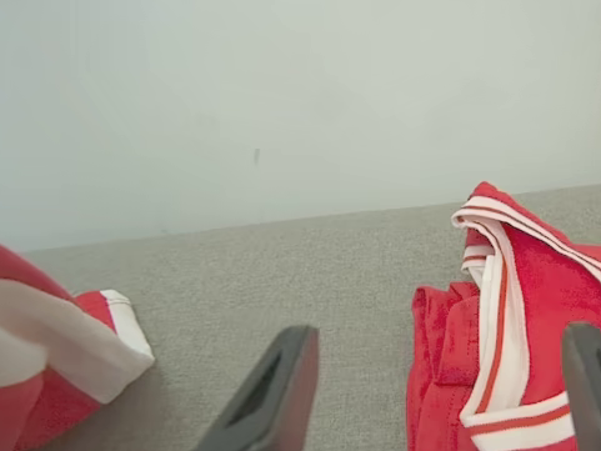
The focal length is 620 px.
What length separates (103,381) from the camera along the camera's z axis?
1.004 ft

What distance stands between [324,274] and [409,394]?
126mm

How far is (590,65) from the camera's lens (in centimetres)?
51.7

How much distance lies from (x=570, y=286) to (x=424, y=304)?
7.5cm

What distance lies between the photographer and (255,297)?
37.3 cm

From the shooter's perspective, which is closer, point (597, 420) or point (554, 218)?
point (597, 420)

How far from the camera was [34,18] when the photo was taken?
0.590 metres

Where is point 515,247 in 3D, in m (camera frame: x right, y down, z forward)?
(0.103, 0.010, 0.288)

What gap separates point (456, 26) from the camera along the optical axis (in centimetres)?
52.5

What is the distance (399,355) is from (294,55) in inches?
13.48

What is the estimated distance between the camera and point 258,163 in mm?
620

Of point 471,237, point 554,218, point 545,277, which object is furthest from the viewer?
point 554,218

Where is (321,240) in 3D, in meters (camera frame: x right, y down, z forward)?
(0.015, 0.010, 0.432)

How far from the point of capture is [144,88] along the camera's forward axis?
0.602 meters

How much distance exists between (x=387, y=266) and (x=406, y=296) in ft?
0.128

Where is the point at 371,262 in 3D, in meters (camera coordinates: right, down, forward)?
(0.043, 0.023, 0.383)

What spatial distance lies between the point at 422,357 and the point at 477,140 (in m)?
0.344

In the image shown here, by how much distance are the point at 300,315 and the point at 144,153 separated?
34.3 centimetres

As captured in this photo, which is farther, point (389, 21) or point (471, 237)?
point (389, 21)

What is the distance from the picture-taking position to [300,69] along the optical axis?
569 millimetres

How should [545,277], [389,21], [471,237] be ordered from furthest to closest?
[389,21] → [471,237] → [545,277]

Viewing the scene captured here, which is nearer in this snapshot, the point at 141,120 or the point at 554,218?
the point at 554,218

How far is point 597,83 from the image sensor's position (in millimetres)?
523
